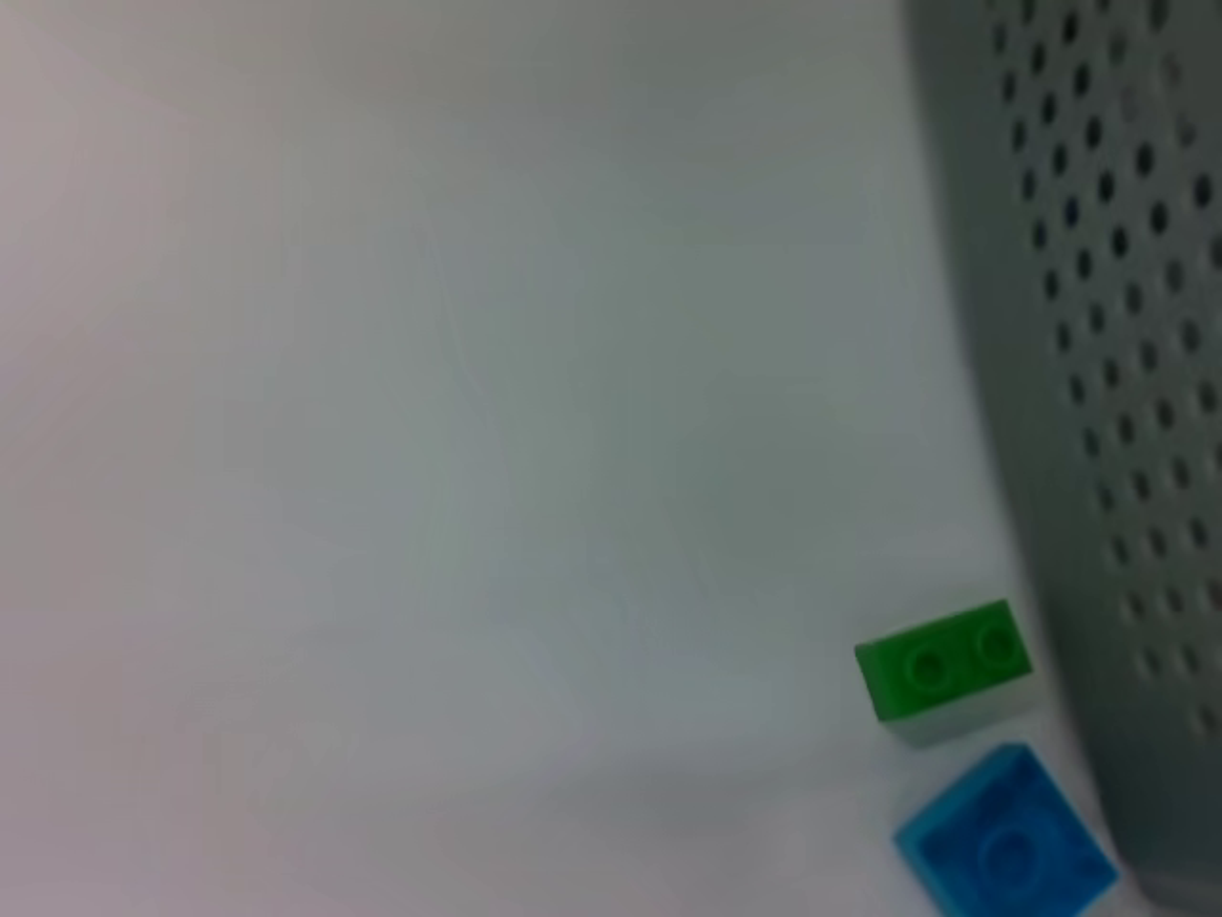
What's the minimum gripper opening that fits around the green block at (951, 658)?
1.6 cm
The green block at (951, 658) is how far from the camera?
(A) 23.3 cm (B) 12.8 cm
(A) 23.3 cm
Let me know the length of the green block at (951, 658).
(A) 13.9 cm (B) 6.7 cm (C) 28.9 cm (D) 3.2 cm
(D) 3.2 cm
